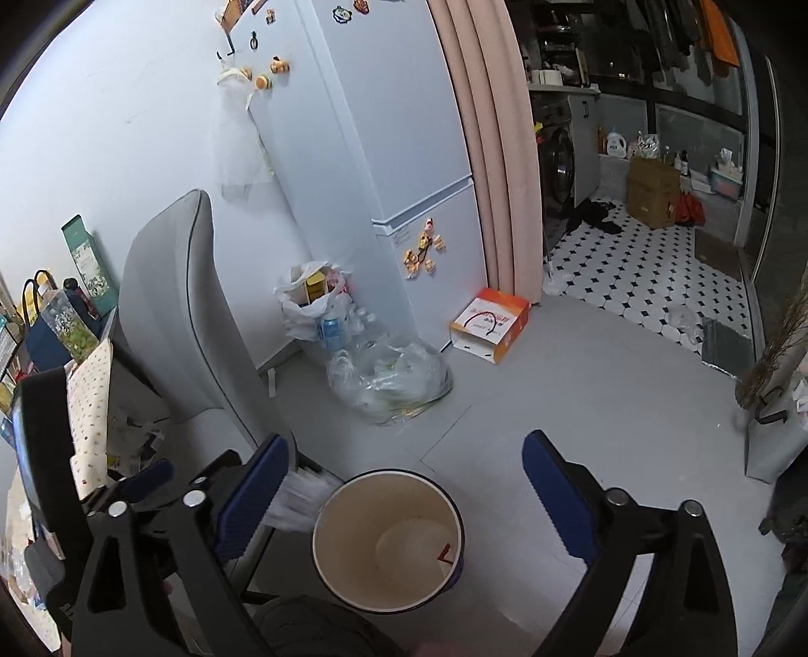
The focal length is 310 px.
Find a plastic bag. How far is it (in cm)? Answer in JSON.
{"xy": [388, 377], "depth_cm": 92.6}
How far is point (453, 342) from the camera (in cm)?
119.8
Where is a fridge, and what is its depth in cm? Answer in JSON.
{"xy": [360, 129], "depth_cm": 59.8}
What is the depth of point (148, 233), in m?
0.462
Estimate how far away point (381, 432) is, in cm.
101.2
